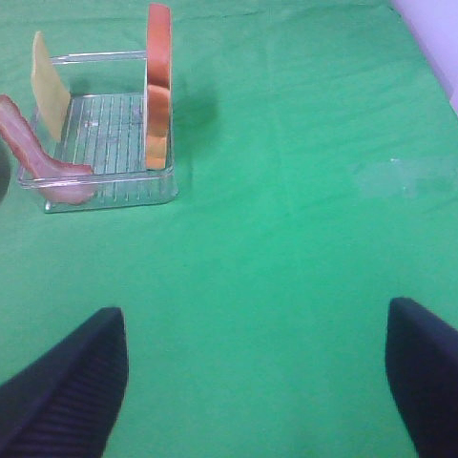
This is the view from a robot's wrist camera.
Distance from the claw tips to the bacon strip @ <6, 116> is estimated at 14.2 inches.
